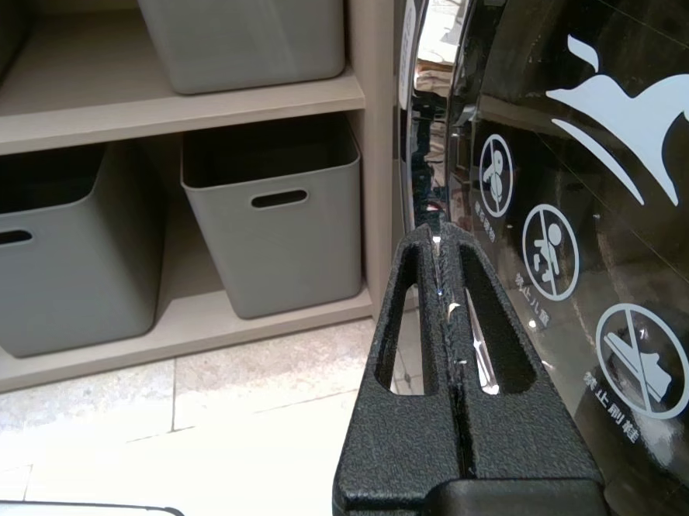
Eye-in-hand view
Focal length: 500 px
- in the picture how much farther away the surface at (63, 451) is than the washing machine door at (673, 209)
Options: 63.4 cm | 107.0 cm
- 63.4 cm
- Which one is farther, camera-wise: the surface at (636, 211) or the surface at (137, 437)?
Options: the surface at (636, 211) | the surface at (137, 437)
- the surface at (137, 437)
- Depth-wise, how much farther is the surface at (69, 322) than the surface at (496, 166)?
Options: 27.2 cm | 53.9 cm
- 53.9 cm
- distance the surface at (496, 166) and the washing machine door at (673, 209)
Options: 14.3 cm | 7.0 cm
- 14.3 cm
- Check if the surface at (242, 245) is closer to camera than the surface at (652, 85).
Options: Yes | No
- No
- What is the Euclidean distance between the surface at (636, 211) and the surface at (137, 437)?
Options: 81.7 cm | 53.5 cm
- 81.7 cm
